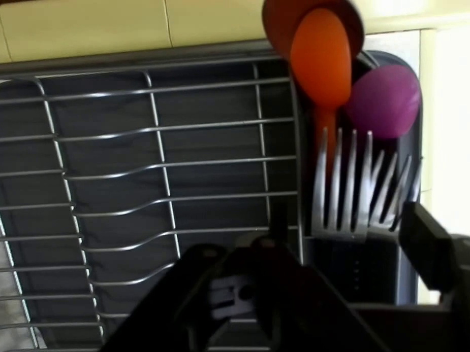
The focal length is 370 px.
Would the purple spoon at (x=386, y=101) survive a crop that discards the right half of the image?
=> No.
If the purple spoon at (x=386, y=101) were pushed directly toward the centre of the photo, which way would it move in the image, right or left?
=> Left.
